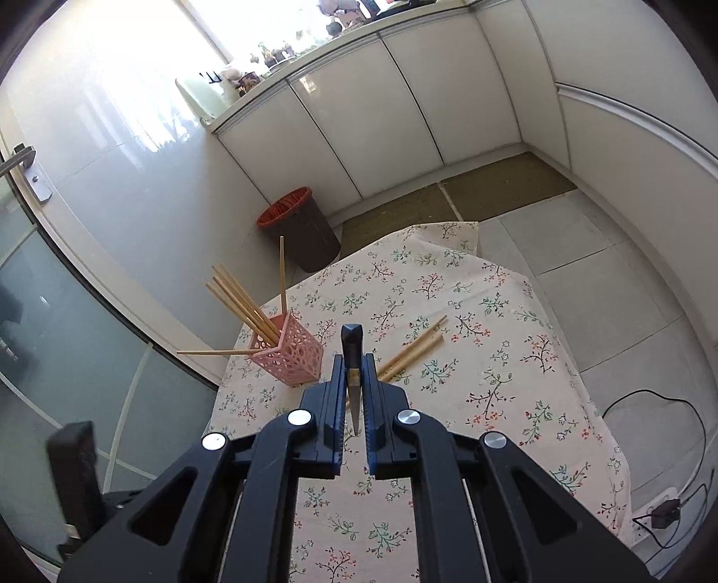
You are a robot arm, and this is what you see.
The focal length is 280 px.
**Question:** camera-to-spot at (x=514, y=316) minus camera-to-spot at (x=304, y=423)?
**Answer:** 25.3 cm.

**Question:** Which of the spot at (x=397, y=188) and the spot at (x=317, y=335) is at the front, depth-wise?
**Answer:** The spot at (x=317, y=335).

**Question:** Need depth of the spot at (x=203, y=102) from the camera.
**Answer:** 88.7 cm.

**Question:** Tell me if the spot at (x=165, y=164) is nearer to the camera than 200 cm. (yes/no)
**Answer:** Yes.

**Question:** Roughly how far is the spot at (x=304, y=423) from the spot at (x=203, y=102) in the actual scene?
**Answer:** 140.3 cm.

